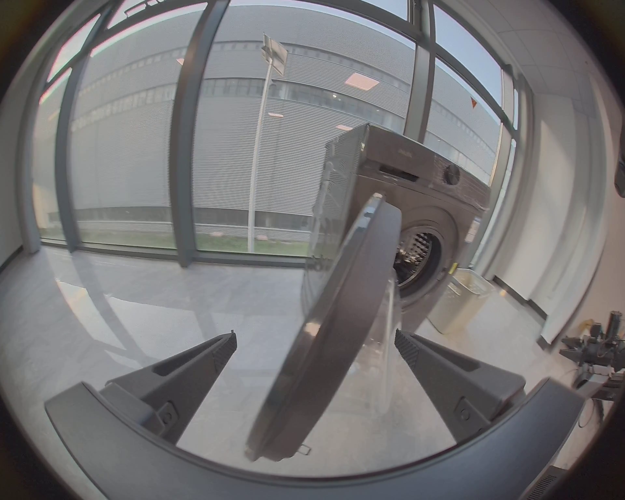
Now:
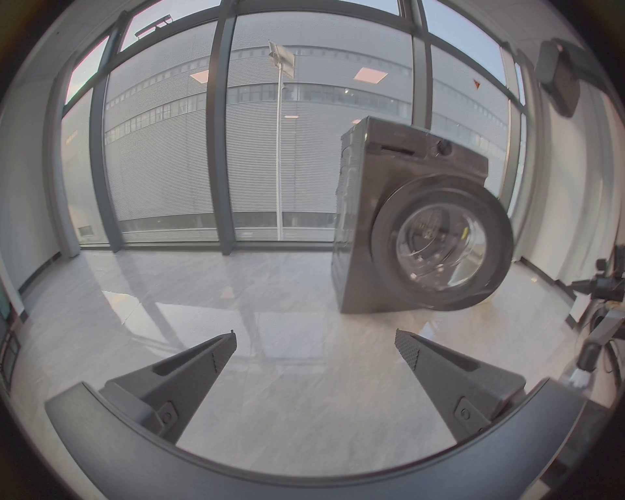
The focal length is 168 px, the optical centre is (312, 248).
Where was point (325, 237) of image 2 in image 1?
[297, 251]
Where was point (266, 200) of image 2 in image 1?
[238, 202]
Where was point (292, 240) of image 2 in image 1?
[260, 253]
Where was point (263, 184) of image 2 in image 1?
[236, 185]
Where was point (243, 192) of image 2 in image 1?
[213, 192]
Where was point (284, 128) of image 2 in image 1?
[266, 126]
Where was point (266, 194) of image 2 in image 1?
[238, 196]
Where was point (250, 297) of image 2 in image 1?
[209, 322]
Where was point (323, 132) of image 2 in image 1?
[305, 135]
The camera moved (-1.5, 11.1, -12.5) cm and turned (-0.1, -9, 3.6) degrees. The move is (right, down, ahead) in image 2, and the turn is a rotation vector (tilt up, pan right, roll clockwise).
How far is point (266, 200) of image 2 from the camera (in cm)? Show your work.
In image 1: (238, 202)
Lens distortion: small
With the camera's turn undone = (238, 202) rotated by (0.1, 9, -3.6) degrees = (265, 208)
Disparity in y = 208 - 200 = 8 px, too small to triangulate
Depth ≈ 125.1 cm
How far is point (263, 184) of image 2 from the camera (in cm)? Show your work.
In image 1: (236, 185)
Lens distortion: too large to triangulate
Depth ≈ 119.4 cm
